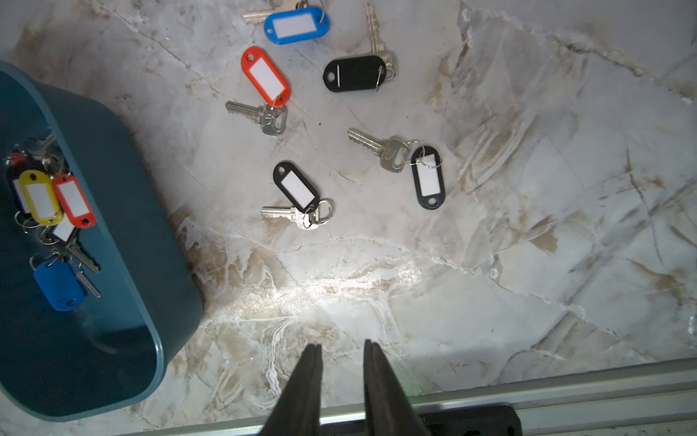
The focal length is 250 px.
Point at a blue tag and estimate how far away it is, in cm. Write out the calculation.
Pixel: (291, 26)
Edges: (264, 31), (328, 19)
Apparent span = √((328 − 264)² + (31 − 19)²) = 65 px
Actual span ≈ 4.9 cm
Depth = focal length × actual span / apparent span = 250 × 4.9 / 65 = 18.8 cm
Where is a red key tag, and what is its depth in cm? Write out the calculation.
Pixel: (260, 70)
Edges: (254, 85), (276, 69)
Apparent span = √((276 − 254)² + (85 − 69)²) = 27 px
Actual span ≈ 2.2 cm
Depth = focal length × actual span / apparent span = 250 × 2.2 / 27 = 20.4 cm
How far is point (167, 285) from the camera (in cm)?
19.8
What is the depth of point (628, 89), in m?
0.177
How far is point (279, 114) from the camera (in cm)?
20.4
